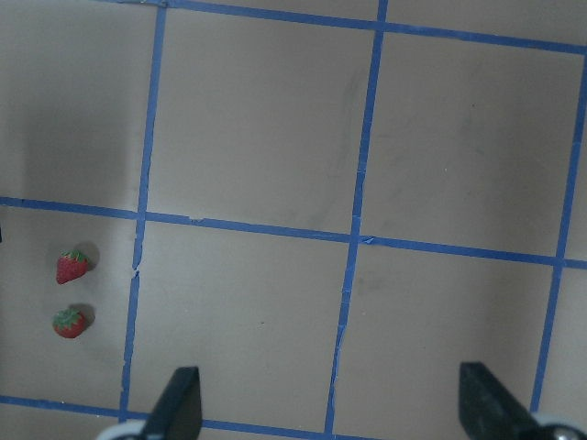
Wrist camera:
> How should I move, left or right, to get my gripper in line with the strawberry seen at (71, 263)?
Left.
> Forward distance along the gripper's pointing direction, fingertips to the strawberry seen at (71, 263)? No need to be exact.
Around 30 centimetres.
